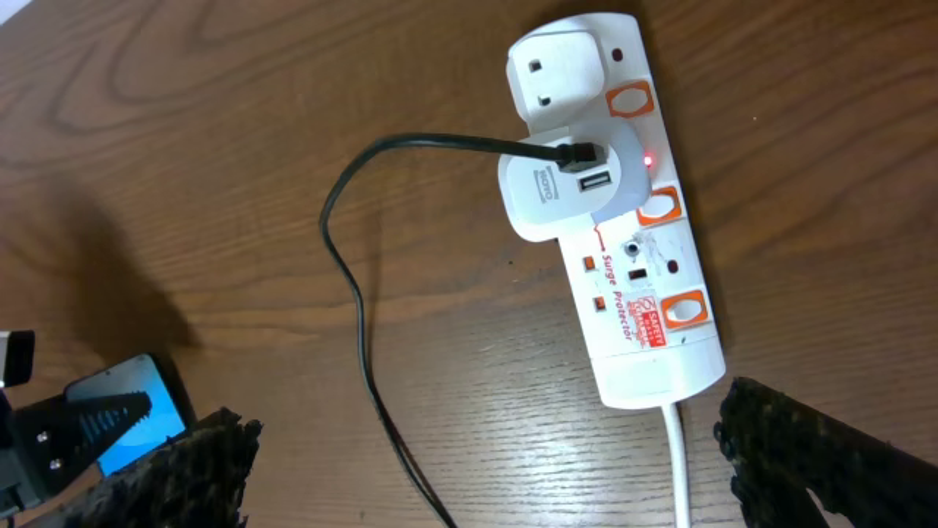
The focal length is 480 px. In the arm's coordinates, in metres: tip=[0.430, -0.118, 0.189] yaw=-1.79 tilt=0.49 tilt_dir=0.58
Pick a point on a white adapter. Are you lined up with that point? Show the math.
White adapter: at (581, 82)
Where the gripper would land: (582, 299)
Offset right in the image: about -0.002 m
Offset up in the image: about 0.110 m
Image right, in the arm's axes = (cos(yaw), sin(yaw)) = (cos(-1.79), sin(-1.79)) = (-0.217, -0.976)
Image up, in the arm's axes = (-sin(yaw), cos(yaw)) = (0.976, -0.217)
Move = offset right * image right + offset up * image up = -0.002 * (-0.217, -0.976) + 0.110 * (0.976, -0.217) = (0.108, -0.022) m
Target = tip + move = (0.430, -0.118) + (0.108, -0.022) = (0.538, -0.140) m
Length of the move = sqrt(0.108^2 + (-0.022)^2) = 0.110 m
Lined up (within 0.02 m)? 0.110 >= 0.02, so no
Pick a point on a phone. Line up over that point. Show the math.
Phone: at (135, 376)
Where the gripper would land: (582, 299)
Offset right in the image: about -0.382 m
Offset up in the image: about -0.094 m
Image right, in the arm's axes = (cos(yaw), sin(yaw)) = (cos(-1.79), sin(-1.79)) = (-0.217, -0.976)
Image up, in the arm's axes = (-sin(yaw), cos(yaw)) = (0.976, -0.217)
Move = offset right * image right + offset up * image up = -0.382 * (-0.217, -0.976) + (-0.094) * (0.976, -0.217) = (-0.009, 0.393) m
Target = tip + move = (0.430, -0.118) + (-0.009, 0.393) = (0.421, 0.275) m
Length of the move = sqrt((-0.009)^2 + 0.393^2) = 0.393 m
Lined up already (within 0.02 m)? 0.393 >= 0.02, so no
